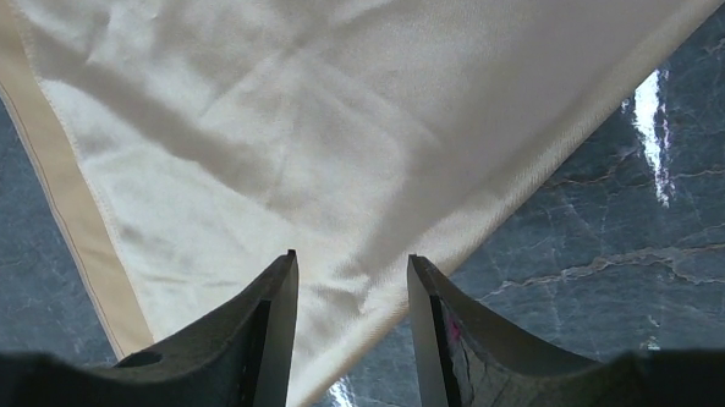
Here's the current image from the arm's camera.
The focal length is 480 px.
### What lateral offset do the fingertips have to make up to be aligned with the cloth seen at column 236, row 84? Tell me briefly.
For the cloth: 50 millimeters left.

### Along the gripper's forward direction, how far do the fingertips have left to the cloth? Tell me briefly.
91 millimeters more.

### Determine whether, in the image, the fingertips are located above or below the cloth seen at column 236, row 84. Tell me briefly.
The fingertips appear below the cloth seen at column 236, row 84 in the image.

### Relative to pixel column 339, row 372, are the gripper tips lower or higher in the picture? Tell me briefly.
The gripper tips are higher in the picture.

